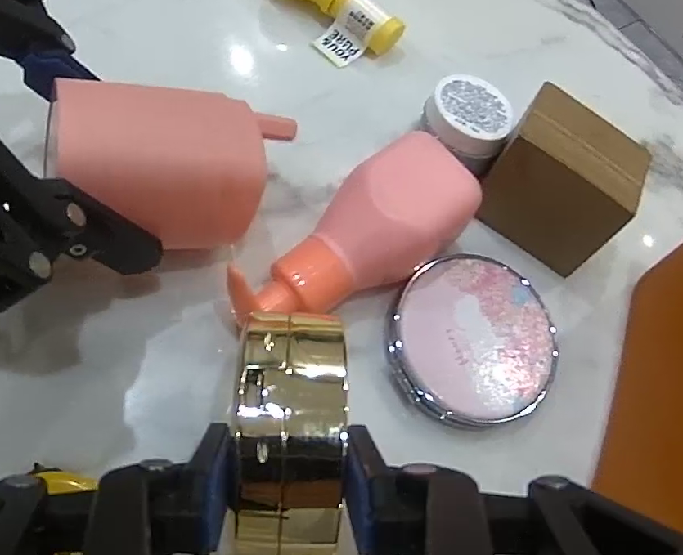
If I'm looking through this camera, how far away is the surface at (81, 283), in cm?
22.1
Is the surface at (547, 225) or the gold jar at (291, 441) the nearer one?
gold jar at (291, 441)
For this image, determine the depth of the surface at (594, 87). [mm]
344
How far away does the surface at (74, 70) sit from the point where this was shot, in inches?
7.5
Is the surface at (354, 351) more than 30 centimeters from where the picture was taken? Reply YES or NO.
NO.
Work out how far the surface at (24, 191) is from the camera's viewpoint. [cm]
13.7
